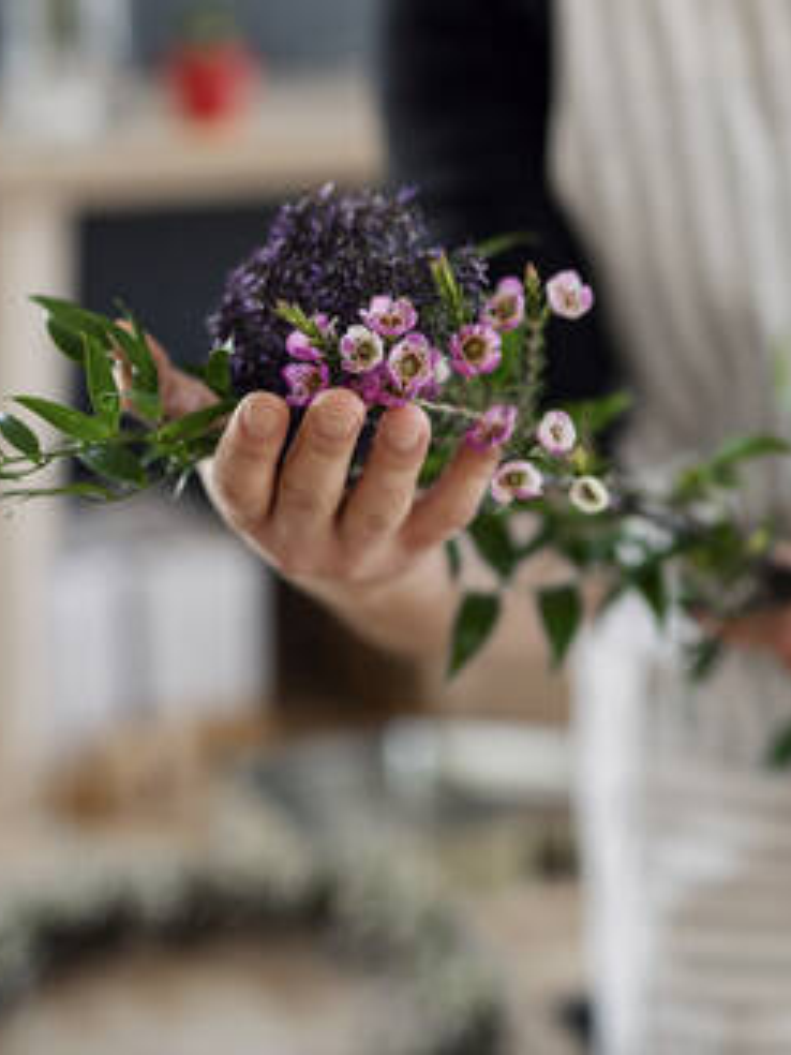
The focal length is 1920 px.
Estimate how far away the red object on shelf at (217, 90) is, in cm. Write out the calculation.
Opposite edges: (214, 41), (214, 128)
Actual size ≈ 9.2 cm
Size in the image = 128 - 41 = 87 px
Depth = focal length × actual size / size in the image = 1920 × 9.2 / 87 = 203.0 cm
